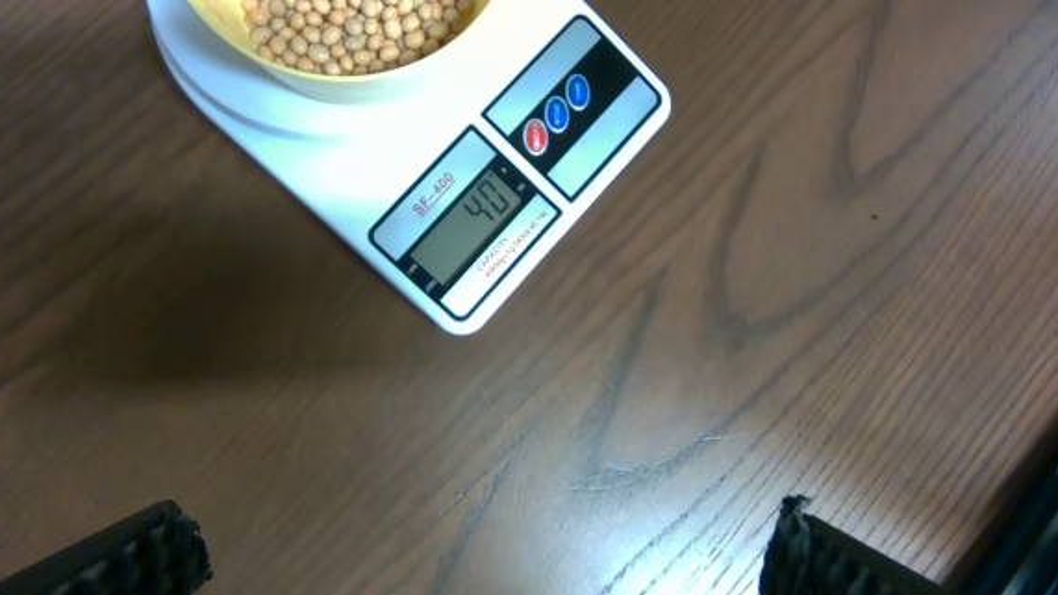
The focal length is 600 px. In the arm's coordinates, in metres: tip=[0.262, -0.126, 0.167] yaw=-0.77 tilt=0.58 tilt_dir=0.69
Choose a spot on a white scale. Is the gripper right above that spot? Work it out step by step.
White scale: pixel (503, 186)
Spot straight below the gripper: (457, 457)
Error right in the picture ≈ 0.017 m
Error up in the picture ≈ 0.119 m
Picture right, in the arm's axes = (cos(yaw), sin(yaw)) = (cos(-0.77), sin(-0.77)) = (0.718, -0.696)
Picture up, in the arm's axes = (-sin(yaw), cos(yaw)) = (0.696, 0.718)
Move = error right × picture right + error up × picture up = 0.017 × (0.718, -0.696) + 0.119 × (0.696, 0.718) = (0.095, 0.074) m
Goal = tip + move = (0.262, -0.126) + (0.095, 0.074) = (0.357, -0.052) m
Length of the move = √(0.095² + 0.074²) = 0.120 m
Lined up (within 0.02 m)? 0.120 ≥ 0.02, so no
